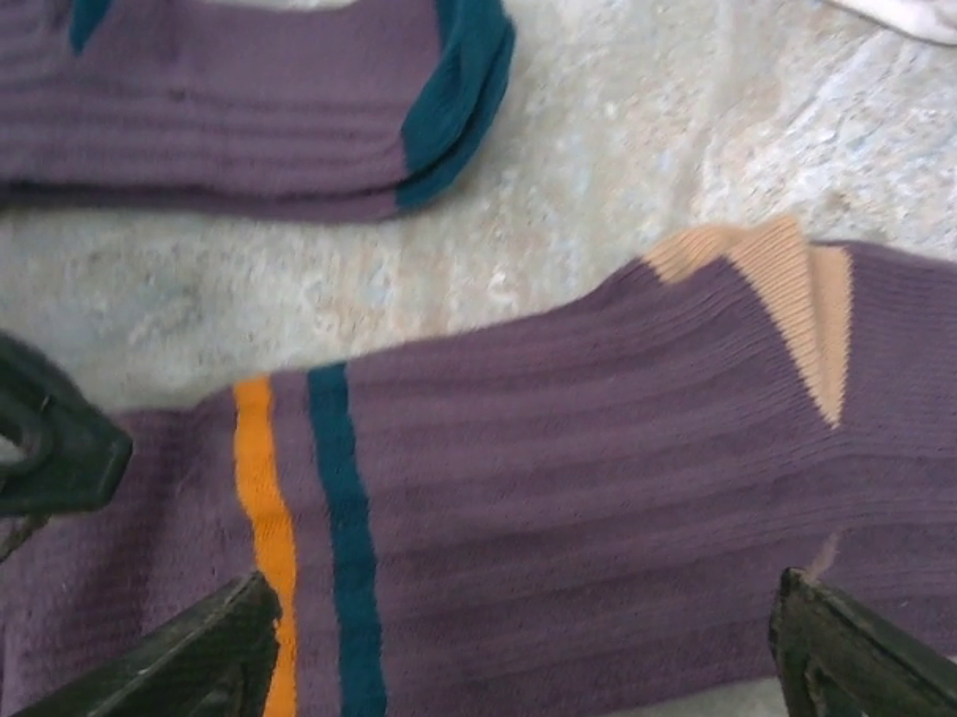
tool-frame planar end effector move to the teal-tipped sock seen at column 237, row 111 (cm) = left 8.6, up 6.5
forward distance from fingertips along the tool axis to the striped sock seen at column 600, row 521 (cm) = 3.4
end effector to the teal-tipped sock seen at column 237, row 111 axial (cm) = 12.9
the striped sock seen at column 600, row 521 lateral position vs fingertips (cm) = right 1.6
